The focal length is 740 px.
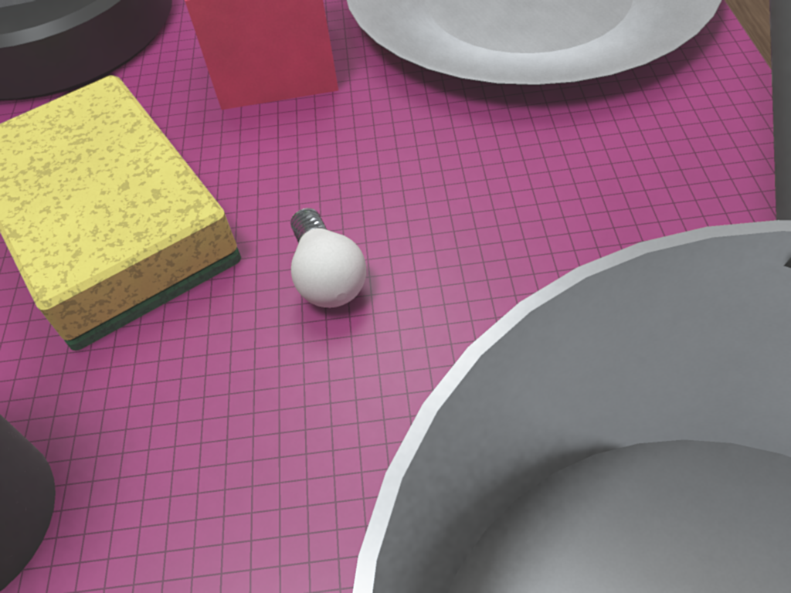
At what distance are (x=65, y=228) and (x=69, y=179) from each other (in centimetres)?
2.6

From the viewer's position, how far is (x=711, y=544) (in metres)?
0.205

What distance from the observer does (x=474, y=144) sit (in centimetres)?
31.6

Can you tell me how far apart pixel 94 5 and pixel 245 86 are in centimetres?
8.2

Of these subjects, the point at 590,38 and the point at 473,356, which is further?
the point at 590,38

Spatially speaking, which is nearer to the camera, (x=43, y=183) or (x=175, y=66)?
(x=43, y=183)

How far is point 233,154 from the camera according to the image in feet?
1.065

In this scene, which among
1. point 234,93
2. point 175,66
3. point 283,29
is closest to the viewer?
point 283,29

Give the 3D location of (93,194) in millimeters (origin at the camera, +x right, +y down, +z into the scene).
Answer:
(-112, -38, 275)

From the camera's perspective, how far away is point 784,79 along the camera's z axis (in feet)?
0.587

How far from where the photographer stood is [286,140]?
32.7 centimetres

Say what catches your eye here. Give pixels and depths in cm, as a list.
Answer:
- bulb (324, 262): 25.0 cm

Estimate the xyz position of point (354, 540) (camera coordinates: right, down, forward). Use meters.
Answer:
(-0.012, 0.072, 0.217)

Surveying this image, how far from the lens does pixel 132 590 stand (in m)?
0.214

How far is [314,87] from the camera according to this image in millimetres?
342

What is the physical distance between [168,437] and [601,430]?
0.137 metres

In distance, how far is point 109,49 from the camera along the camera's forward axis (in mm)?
357

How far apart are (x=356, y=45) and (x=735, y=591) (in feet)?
0.935
